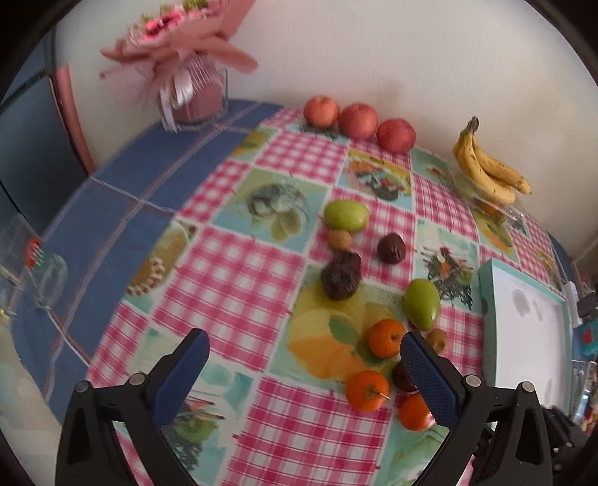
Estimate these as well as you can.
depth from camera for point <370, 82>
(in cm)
Roughly 35.7 cm
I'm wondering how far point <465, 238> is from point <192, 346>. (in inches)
Roughly 14.5 in
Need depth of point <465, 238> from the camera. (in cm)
Roughly 28.9 cm
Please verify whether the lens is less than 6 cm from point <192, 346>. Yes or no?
No
